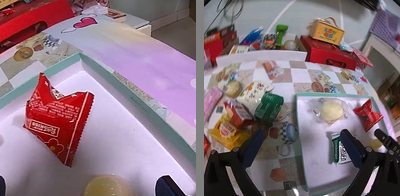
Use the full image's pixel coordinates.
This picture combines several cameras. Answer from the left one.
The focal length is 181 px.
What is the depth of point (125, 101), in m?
0.19
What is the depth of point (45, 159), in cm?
18.7
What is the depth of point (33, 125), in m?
0.16
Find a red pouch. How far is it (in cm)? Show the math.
Pixel: (59, 121)
Opposite edges: (25, 107), (83, 131)
Size in the image = √((83 - 25)² + (131 - 107)²) = 63 px
True size ≈ 5.8 cm
Depth = focal length × true size / size in the image = 181 × 5.8 / 63 = 16.7 cm
